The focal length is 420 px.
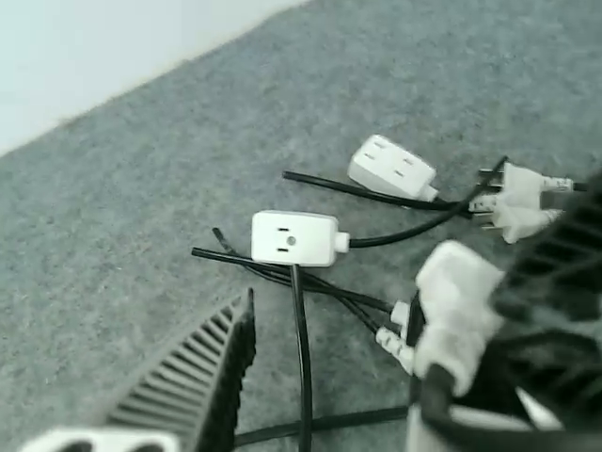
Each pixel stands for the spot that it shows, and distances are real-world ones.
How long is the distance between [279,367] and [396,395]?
60 millimetres

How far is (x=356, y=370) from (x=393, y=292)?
0.159 feet

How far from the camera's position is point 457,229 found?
10.22 inches

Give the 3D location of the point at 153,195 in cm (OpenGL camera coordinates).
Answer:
(-10.7, 2.3, -31.2)

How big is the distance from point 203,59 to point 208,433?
0.394 m

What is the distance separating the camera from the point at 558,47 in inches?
13.87

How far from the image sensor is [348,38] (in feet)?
1.308

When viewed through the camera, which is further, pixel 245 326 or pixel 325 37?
pixel 325 37

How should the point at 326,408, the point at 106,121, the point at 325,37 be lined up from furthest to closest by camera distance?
the point at 325,37
the point at 106,121
the point at 326,408

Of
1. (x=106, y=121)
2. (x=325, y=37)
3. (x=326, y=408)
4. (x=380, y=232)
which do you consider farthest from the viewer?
(x=325, y=37)

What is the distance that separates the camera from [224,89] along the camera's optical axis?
0.377 metres

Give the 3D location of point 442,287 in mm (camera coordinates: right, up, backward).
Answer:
(31, -13, -93)

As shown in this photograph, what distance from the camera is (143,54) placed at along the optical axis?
38.7 cm

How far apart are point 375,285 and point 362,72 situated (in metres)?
0.207

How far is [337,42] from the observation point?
397mm

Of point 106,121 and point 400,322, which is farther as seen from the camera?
point 106,121

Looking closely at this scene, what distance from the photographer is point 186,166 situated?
325 millimetres

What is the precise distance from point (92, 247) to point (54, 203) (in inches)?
2.44

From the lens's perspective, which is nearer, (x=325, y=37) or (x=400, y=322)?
(x=400, y=322)

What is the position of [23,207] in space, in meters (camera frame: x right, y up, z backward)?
(-0.208, 0.014, -0.322)

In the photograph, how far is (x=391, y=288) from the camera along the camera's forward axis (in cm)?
24.1

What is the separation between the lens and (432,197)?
269mm

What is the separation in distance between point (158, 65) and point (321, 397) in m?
0.334
